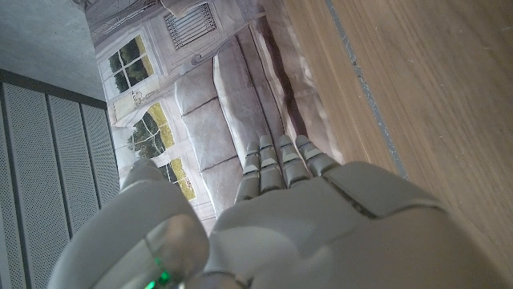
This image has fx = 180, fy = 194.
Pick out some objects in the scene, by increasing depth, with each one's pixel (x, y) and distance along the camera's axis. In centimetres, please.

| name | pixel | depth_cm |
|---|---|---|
| grey perforated metal panel | [78, 188] | 115.8 |
| grey perforated metal panel | [98, 138] | 136.0 |

